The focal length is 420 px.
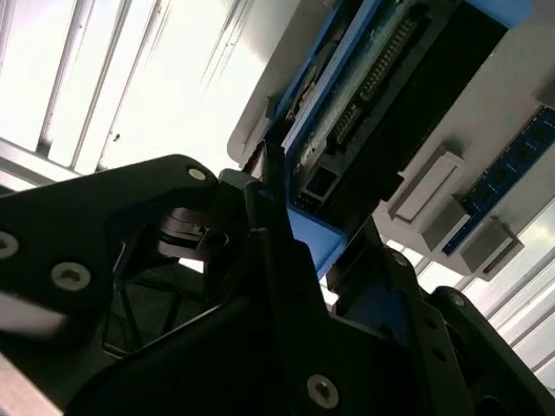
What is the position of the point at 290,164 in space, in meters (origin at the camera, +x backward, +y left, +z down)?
(-0.134, -0.004, -0.014)

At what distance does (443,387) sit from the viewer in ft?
0.25

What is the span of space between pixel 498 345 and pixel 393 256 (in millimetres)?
35

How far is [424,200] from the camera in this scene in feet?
0.90

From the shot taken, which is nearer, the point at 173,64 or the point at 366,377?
the point at 366,377

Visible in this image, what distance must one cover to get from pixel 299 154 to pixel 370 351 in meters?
0.07

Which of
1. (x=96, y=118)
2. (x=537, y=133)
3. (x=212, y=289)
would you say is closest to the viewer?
(x=212, y=289)

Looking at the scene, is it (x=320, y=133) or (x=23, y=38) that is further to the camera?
(x=23, y=38)

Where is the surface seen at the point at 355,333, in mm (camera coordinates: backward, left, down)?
(-88, -17, 27)

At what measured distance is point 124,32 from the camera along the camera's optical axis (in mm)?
245

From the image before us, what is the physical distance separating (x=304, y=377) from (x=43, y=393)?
0.121ft

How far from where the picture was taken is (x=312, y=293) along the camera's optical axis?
8.2 cm

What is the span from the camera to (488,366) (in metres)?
0.10

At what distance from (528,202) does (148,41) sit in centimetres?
26.8

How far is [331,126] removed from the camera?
0.11m

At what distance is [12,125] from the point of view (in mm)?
273

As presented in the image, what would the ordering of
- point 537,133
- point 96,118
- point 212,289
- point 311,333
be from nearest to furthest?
1. point 311,333
2. point 212,289
3. point 537,133
4. point 96,118

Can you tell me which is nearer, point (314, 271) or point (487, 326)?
point (314, 271)

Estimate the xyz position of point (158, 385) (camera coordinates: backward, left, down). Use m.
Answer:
(-0.062, 0.018, 0.026)

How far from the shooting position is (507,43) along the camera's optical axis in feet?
0.77

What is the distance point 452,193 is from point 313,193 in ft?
0.65

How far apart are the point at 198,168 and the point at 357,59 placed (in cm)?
5.3

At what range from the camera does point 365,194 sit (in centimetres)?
11.3
